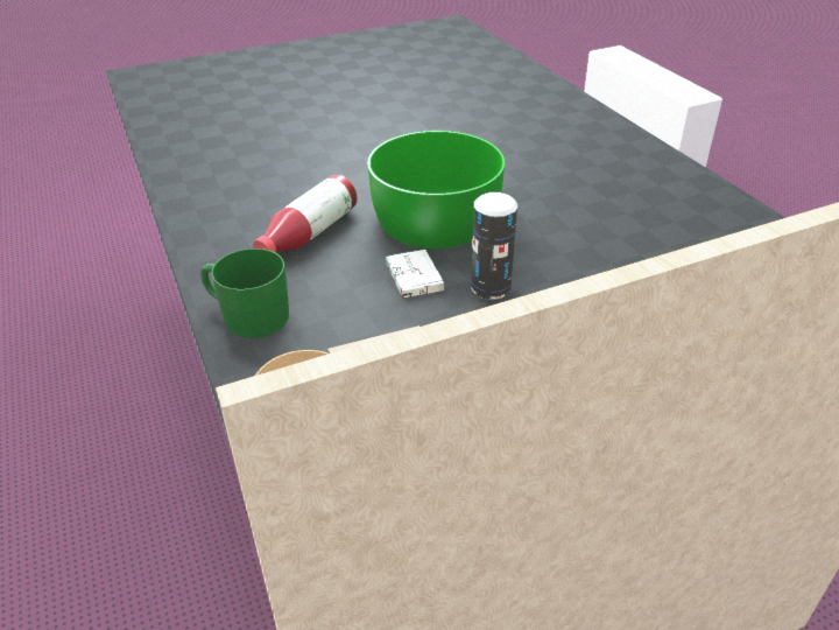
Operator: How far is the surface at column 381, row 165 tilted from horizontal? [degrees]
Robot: 87
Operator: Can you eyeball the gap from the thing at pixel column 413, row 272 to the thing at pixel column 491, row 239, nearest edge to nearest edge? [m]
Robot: 0.036
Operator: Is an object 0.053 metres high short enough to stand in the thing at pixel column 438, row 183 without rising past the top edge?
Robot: Yes.
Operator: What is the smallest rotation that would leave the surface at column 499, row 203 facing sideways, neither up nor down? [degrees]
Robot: 90
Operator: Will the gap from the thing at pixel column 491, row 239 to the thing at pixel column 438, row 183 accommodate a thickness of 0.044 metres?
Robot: Yes.
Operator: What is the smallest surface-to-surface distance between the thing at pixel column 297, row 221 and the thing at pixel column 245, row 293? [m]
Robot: 0.062
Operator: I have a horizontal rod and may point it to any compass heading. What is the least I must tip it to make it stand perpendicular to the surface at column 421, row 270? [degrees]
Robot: 90
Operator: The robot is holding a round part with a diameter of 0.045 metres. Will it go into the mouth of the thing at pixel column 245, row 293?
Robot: Yes.
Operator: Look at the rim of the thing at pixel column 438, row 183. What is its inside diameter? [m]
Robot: 0.193
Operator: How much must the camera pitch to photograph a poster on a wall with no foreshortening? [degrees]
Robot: 39
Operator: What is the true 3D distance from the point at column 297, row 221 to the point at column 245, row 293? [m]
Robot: 0.199
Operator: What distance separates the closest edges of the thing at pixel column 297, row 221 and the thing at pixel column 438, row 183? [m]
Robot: 0.024
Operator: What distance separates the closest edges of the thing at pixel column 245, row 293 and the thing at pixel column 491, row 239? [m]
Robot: 0.238
